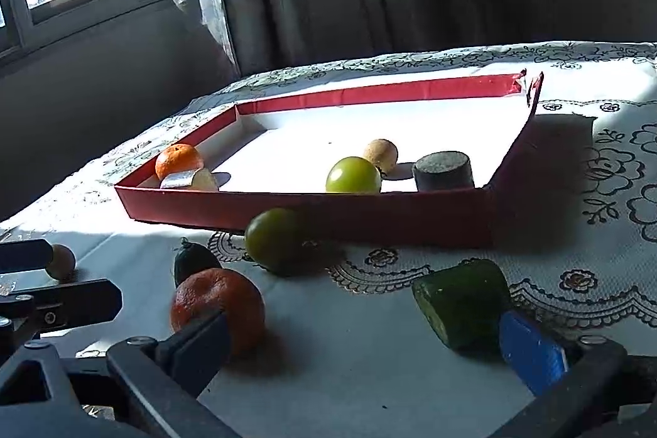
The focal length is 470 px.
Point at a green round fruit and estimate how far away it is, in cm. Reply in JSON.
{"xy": [275, 237], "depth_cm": 25.3}
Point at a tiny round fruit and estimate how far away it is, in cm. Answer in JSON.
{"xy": [352, 175], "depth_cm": 28.5}
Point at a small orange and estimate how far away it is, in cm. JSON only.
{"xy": [219, 288], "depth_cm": 20.3}
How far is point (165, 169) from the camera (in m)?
0.382
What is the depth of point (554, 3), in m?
1.160
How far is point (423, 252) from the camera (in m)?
0.248
